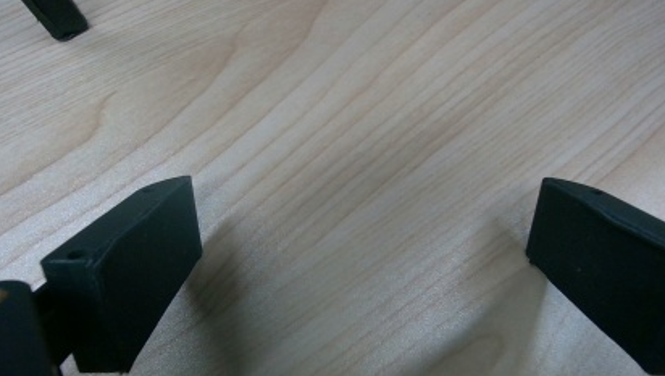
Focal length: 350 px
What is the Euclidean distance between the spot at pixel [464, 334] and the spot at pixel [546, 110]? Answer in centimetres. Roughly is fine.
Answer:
They're about 11 cm apart.
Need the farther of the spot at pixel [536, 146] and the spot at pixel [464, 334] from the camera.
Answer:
The spot at pixel [536, 146] is further away.
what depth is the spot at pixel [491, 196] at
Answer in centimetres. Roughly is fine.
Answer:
Somewhere near 15 cm.
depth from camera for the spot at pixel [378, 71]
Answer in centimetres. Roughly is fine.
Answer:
16 cm from the camera.
